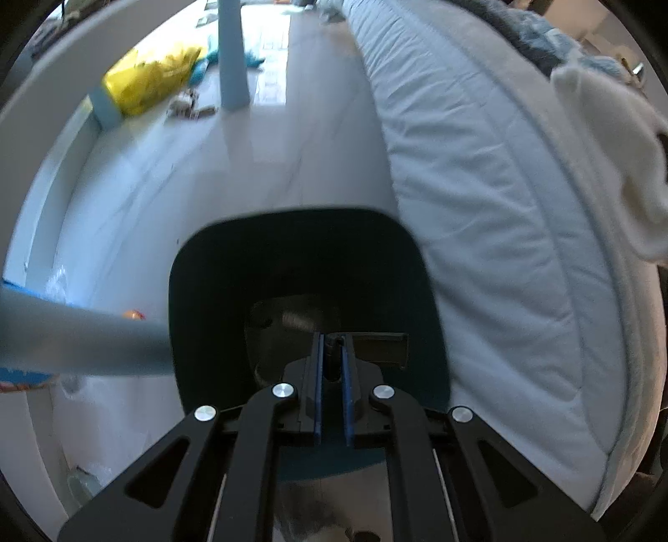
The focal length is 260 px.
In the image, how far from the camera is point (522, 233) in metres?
0.162

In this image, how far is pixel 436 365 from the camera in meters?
0.212

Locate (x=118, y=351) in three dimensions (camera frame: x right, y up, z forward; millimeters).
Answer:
(-175, -61, 149)

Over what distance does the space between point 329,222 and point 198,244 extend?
119mm

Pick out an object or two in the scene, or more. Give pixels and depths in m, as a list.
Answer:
- dark bin (292,267): 0.325 m

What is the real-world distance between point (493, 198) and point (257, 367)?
1.377 feet

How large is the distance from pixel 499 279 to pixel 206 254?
25.2cm

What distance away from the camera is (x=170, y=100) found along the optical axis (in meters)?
0.545

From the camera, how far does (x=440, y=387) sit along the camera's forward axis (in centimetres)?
20.3

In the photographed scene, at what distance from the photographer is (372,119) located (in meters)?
0.647

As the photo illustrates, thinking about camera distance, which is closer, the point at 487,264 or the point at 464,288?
the point at 487,264

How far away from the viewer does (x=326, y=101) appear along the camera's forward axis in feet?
2.086

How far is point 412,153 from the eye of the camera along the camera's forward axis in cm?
30.5

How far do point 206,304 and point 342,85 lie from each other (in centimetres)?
81.3

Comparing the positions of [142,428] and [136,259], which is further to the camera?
[136,259]

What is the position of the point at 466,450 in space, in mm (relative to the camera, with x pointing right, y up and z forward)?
(36, -46, 50)

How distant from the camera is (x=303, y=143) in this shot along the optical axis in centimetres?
57.5

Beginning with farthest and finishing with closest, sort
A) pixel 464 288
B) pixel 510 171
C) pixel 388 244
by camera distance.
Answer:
1. pixel 388 244
2. pixel 464 288
3. pixel 510 171
